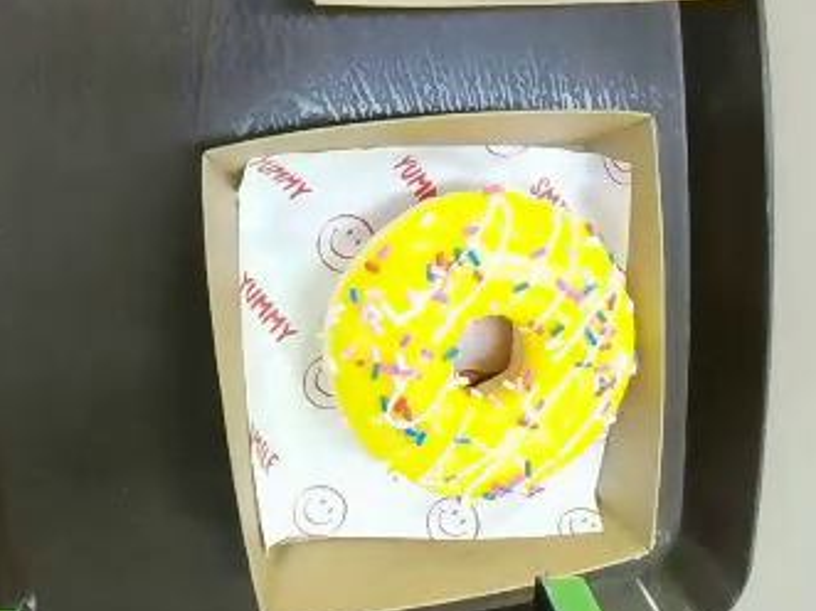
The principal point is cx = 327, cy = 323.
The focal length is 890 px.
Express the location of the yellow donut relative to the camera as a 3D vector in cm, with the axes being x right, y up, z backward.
[4.0, 1.9, -24.2]
